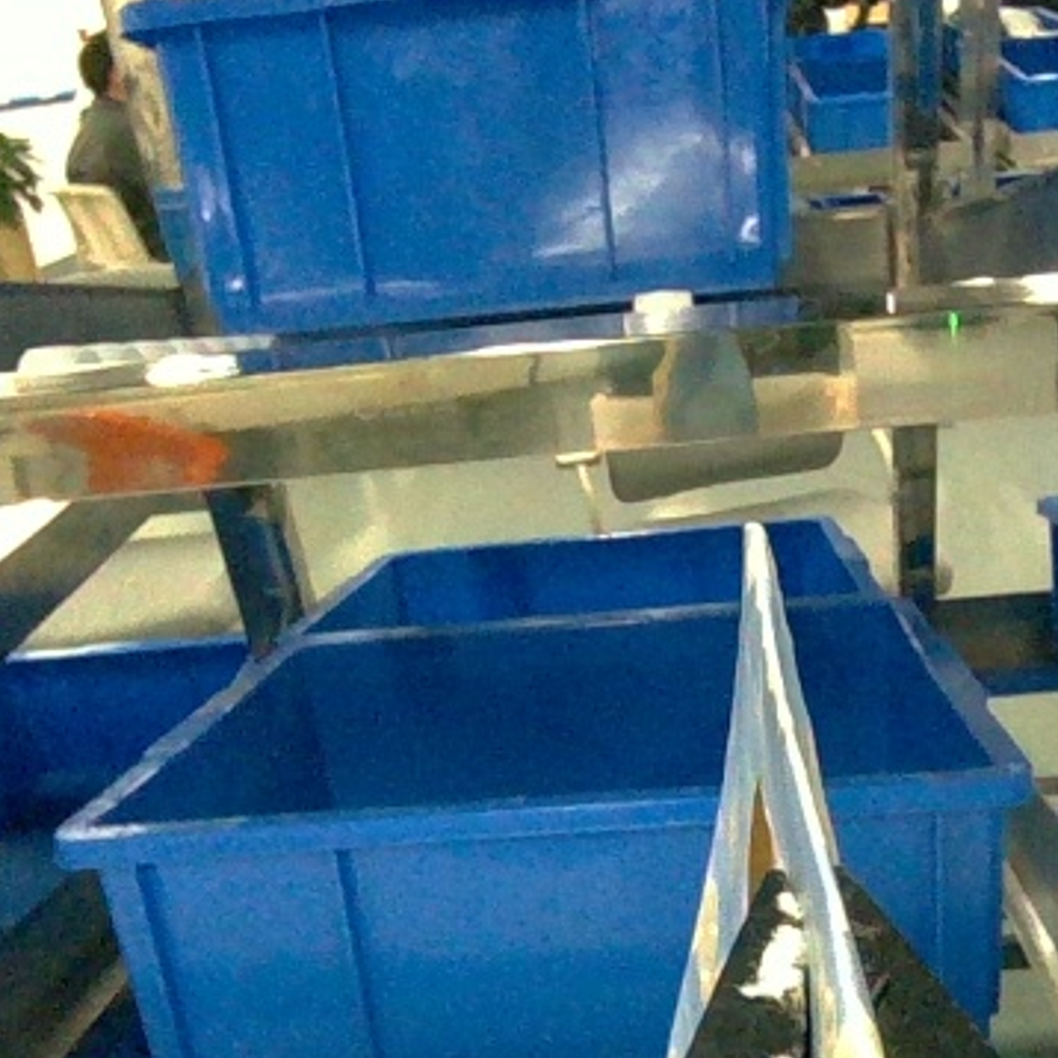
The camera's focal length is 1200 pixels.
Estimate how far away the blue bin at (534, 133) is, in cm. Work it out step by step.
Actual size ≈ 31.8 cm
Edges: (183, 167), (777, 110)
Size in the image = √((777 - 183)² + (167 - 110)²) = 597 px
Distance = focal length × actual size / size in the image = 1200 × 31.8 / 597 = 63.9 cm
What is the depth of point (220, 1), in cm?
59.6
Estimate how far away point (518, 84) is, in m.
0.618
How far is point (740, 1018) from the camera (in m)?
0.077
